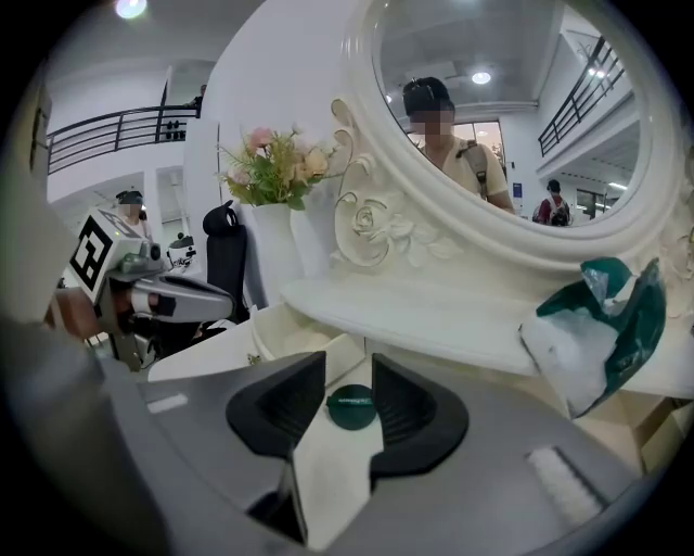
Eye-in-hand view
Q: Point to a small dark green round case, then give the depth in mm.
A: column 351, row 405, 145 mm
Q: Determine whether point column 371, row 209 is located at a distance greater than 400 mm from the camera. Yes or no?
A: no
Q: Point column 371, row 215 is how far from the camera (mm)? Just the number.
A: 233
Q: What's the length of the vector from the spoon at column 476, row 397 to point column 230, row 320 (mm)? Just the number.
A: not visible
